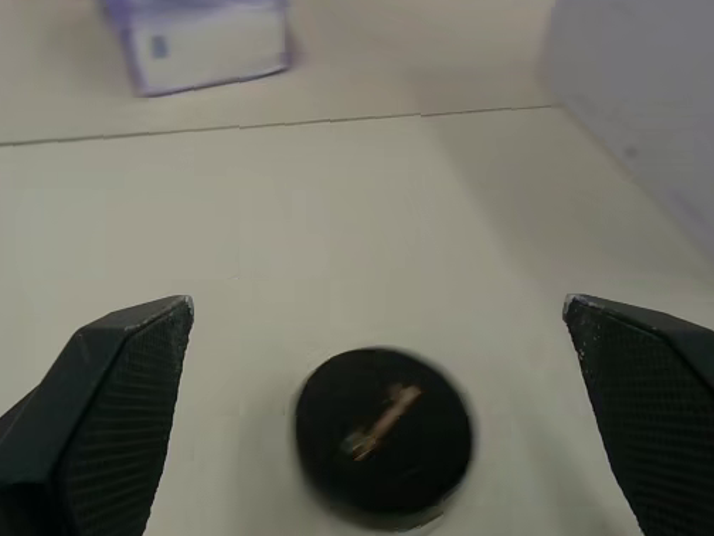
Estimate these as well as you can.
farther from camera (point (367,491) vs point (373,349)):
point (373,349)
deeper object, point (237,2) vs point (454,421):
point (237,2)
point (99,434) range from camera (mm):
62
